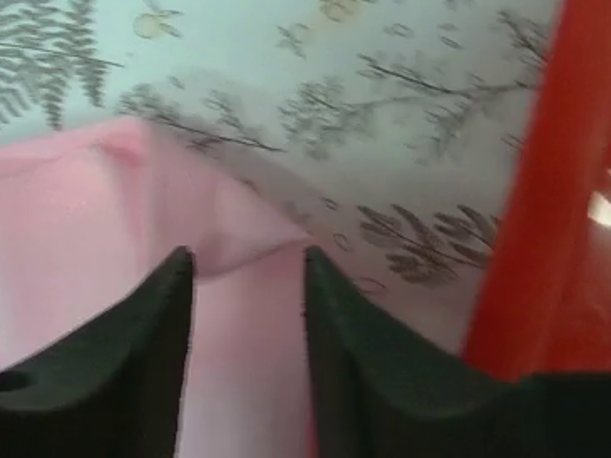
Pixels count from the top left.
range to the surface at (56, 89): 8.7 inches
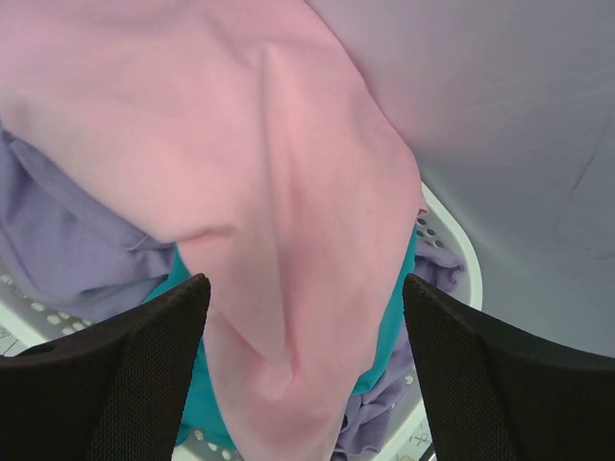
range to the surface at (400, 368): 10.9 inches
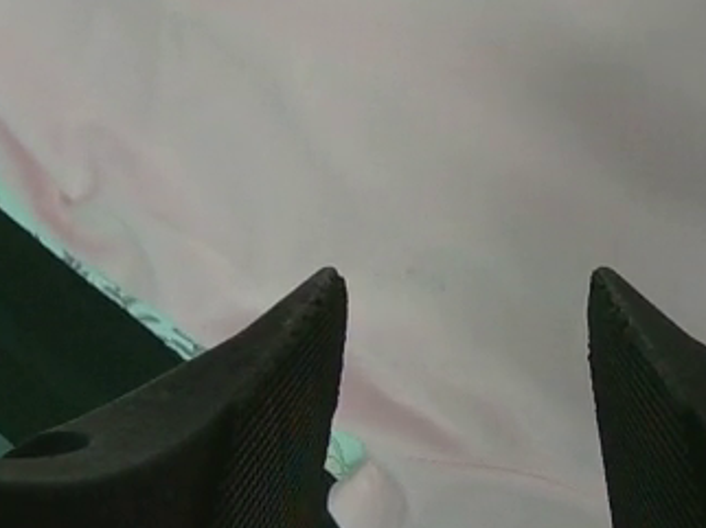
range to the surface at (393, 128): 9.2 inches
